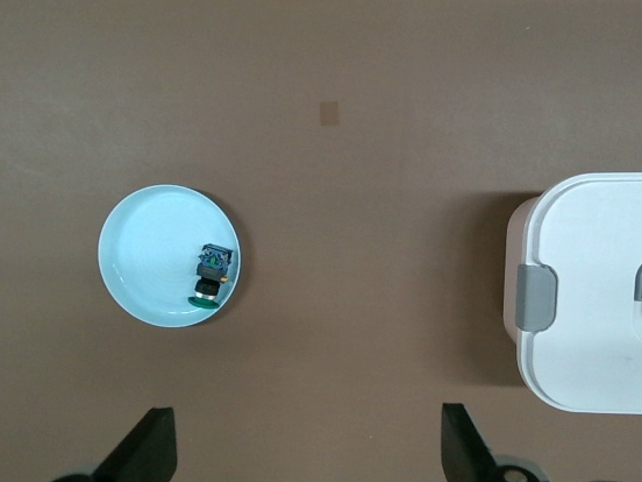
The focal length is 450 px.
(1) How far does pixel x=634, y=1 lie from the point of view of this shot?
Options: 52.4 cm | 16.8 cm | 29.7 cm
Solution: 52.4 cm
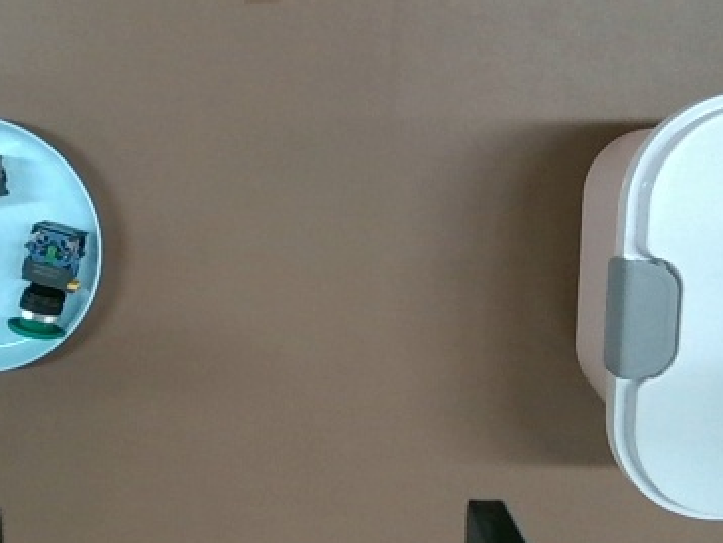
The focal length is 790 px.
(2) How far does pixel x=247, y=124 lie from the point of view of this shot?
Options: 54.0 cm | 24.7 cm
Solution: 54.0 cm
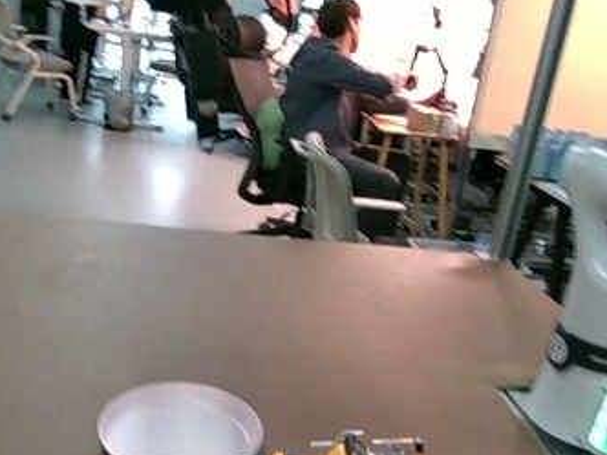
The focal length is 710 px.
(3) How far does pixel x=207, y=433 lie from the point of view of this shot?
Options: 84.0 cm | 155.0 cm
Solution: 84.0 cm
